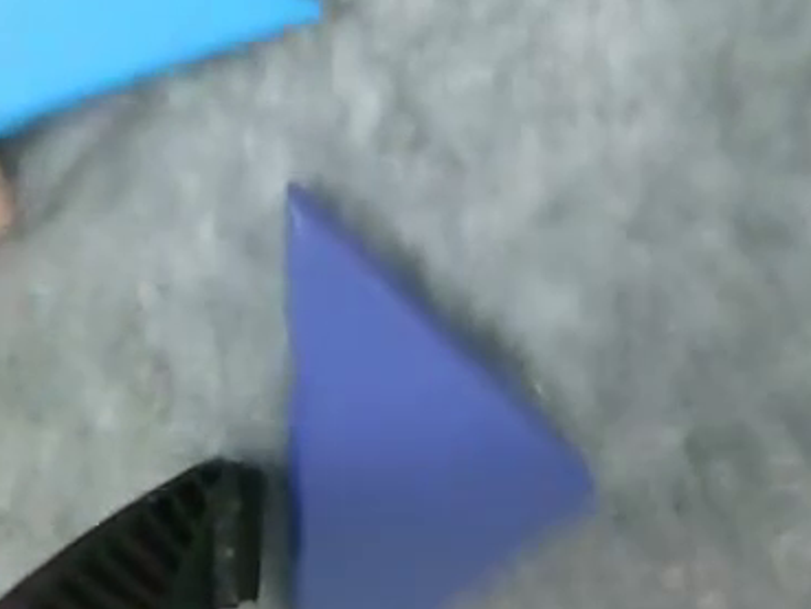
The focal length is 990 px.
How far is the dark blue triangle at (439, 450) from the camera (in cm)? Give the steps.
Real size ~ 3.3 cm
Edges: (289, 450), (576, 450)
Apparent size = 576 - 289 = 287 px
Distance = focal length * real size / apparent size = 990 * 3.3 / 287 = 11.4 cm
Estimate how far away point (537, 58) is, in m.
0.101
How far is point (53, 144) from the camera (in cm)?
10.0
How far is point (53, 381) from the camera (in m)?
0.111
